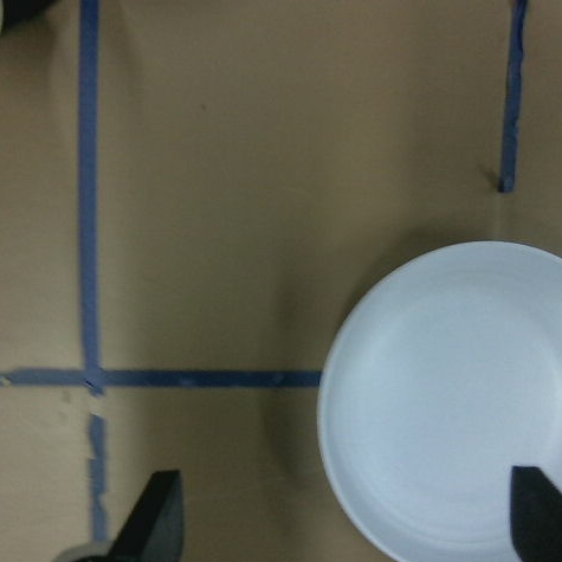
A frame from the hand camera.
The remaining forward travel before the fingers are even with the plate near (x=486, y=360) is 0.182 metres.
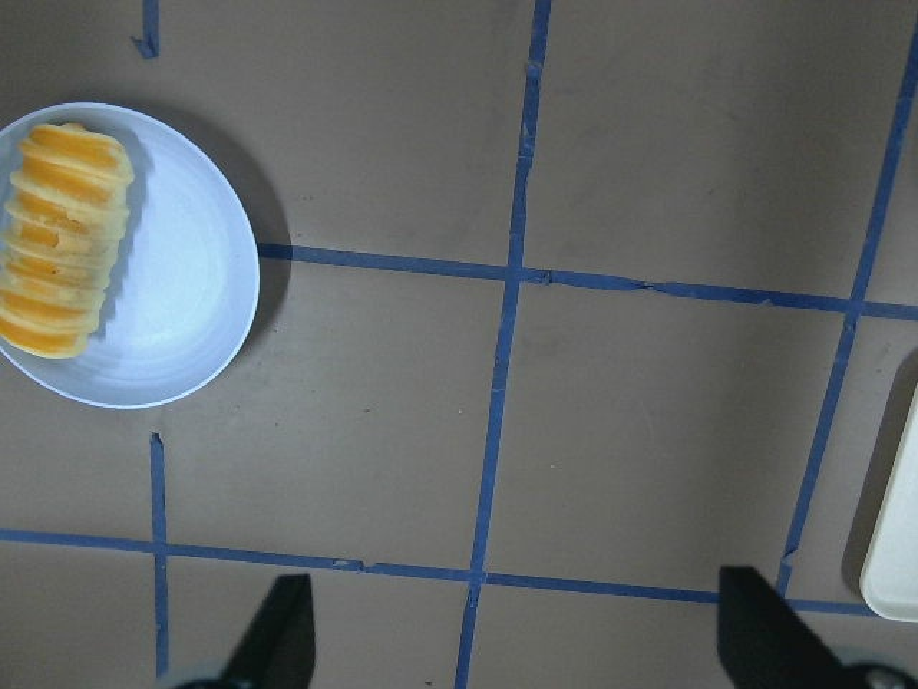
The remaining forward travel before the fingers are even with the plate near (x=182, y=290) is 0.312 metres.
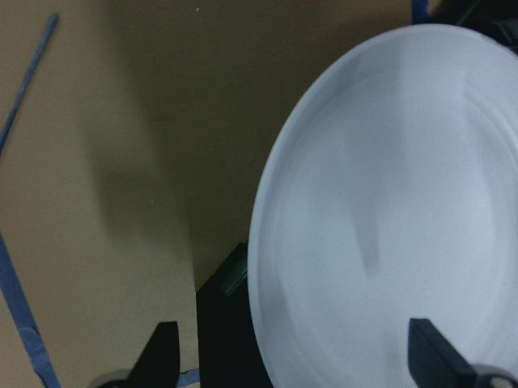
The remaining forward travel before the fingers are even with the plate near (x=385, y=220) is 0.046 metres.
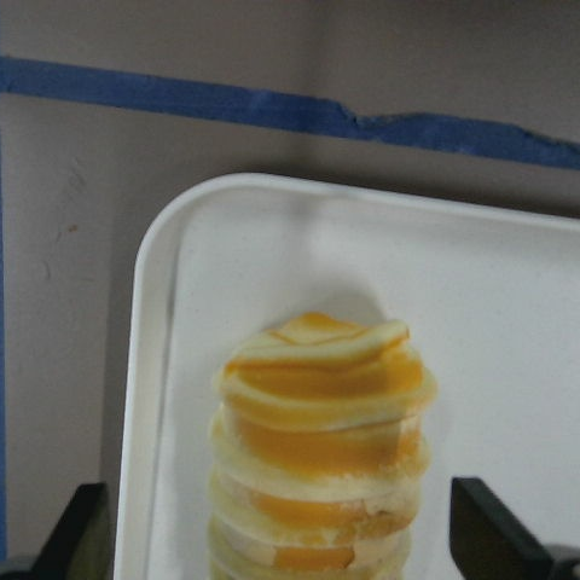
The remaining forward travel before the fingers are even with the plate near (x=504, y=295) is 0.023 metres.
